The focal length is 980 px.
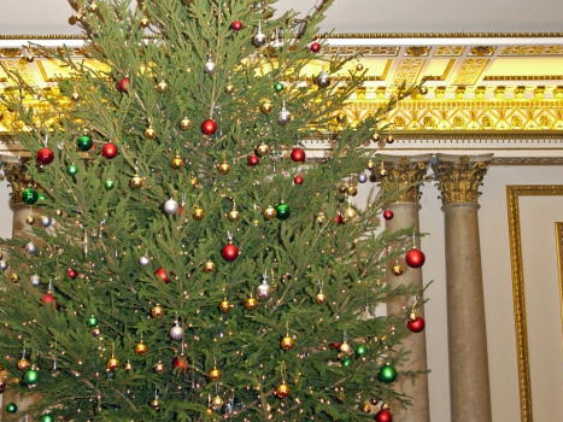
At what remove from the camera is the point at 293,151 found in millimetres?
5410

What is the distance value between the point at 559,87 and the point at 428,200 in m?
1.85

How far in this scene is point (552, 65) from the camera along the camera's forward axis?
35.5 feet

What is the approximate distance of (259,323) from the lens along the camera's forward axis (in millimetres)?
5203

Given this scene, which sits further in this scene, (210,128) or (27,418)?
(27,418)

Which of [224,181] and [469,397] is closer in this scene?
[224,181]

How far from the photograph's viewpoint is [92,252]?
5.16 metres

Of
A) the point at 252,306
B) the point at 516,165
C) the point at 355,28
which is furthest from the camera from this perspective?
the point at 516,165

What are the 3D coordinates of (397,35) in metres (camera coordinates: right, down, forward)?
(1.11, -1.68, 9.64)

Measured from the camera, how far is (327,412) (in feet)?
17.7

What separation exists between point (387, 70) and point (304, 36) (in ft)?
16.5

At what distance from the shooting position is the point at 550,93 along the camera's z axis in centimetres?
1109

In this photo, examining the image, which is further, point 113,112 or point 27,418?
point 27,418

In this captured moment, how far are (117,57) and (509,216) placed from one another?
22.0 ft

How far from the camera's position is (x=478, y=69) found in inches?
414

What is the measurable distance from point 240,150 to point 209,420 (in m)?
1.49

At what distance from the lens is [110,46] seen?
550 centimetres

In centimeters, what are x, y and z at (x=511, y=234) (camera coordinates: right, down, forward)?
(255, 27, 1112)

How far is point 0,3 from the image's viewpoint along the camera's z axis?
29.1ft

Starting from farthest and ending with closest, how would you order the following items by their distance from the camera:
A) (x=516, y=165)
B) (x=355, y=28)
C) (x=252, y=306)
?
1. (x=516, y=165)
2. (x=355, y=28)
3. (x=252, y=306)

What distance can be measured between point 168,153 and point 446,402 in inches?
242

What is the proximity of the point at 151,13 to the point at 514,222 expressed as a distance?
6454 millimetres

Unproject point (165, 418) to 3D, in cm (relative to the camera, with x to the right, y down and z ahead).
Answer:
(-62, 112, 523)
